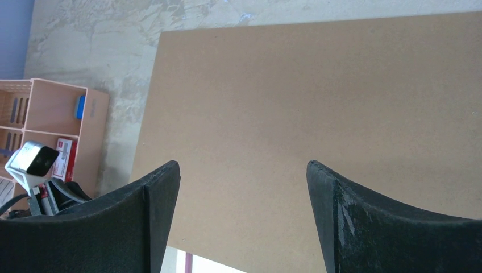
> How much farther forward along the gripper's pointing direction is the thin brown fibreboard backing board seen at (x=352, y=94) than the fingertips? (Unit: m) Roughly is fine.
0.14
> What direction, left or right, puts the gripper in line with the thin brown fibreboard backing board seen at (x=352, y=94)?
right
